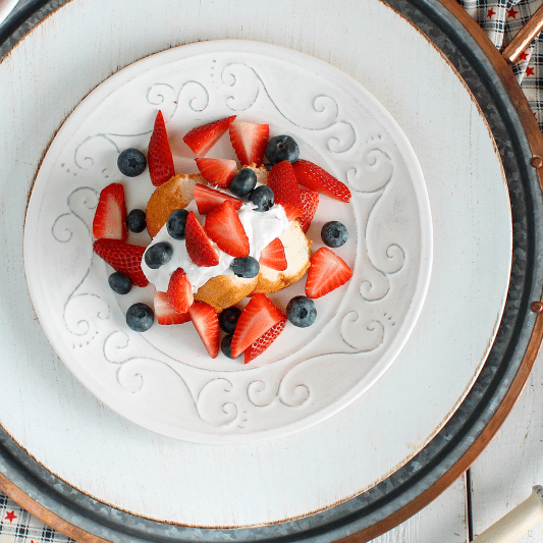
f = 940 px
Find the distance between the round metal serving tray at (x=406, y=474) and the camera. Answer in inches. It's 20.2 inches away.
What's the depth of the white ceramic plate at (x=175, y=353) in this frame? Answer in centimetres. 50.6 centimetres, roughly.
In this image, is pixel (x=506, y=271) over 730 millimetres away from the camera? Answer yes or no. No
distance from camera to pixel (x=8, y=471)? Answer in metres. I'd say 0.513 metres.
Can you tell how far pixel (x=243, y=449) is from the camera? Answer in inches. Depth: 20.2 inches.
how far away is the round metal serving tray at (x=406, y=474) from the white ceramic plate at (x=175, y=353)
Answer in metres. approx 0.144 metres
